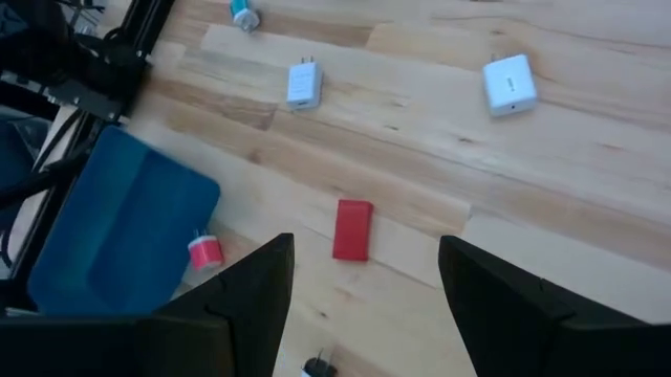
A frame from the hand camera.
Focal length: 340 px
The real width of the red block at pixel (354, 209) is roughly 3.5 cm.
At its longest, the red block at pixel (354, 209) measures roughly 6.2 cm.
